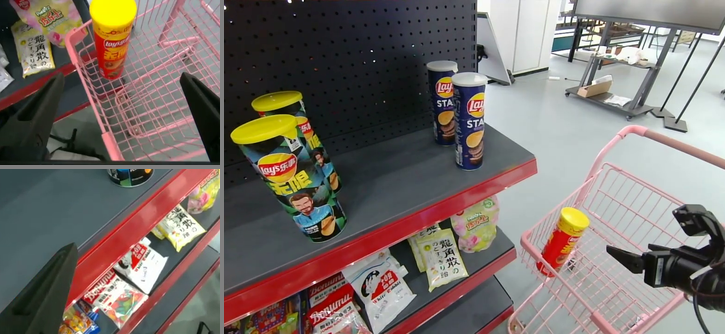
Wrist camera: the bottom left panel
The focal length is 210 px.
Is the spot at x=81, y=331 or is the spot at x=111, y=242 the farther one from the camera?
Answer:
spot at x=81, y=331
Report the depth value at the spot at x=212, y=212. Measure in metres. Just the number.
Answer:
0.732
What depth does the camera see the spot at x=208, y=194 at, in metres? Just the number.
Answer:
0.688
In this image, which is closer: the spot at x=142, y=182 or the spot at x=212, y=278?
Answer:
spot at x=142, y=182
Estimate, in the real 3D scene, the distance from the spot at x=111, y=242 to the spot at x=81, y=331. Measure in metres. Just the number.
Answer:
0.406
